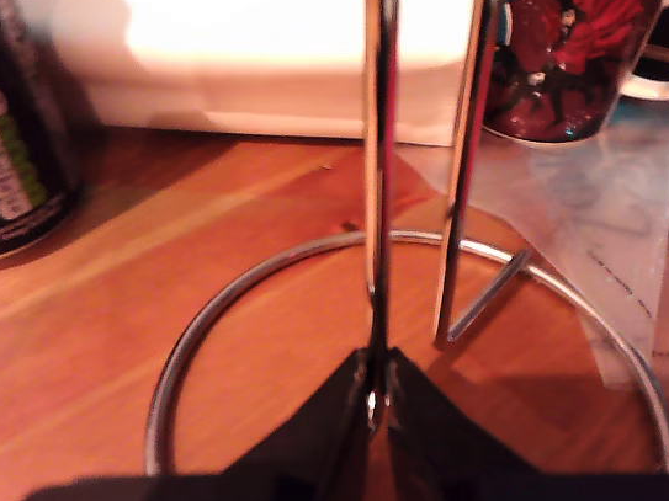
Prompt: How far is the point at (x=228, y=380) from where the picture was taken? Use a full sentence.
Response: The point at (x=228, y=380) appears at a camera distance of 15.9 centimetres.

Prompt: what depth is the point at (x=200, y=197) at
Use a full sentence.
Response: The range from the camera to the point at (x=200, y=197) is 22.4 centimetres.

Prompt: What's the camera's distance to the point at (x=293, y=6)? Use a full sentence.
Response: Seen from the camera, the point at (x=293, y=6) lies at a depth of 19.7 centimetres.

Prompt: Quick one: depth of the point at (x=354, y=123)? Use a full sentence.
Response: From the viewpoint of this photo, the point at (x=354, y=123) is 23.0 centimetres away.

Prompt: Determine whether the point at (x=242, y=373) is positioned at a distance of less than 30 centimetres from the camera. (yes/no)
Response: yes

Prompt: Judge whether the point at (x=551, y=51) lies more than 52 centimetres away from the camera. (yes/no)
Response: no

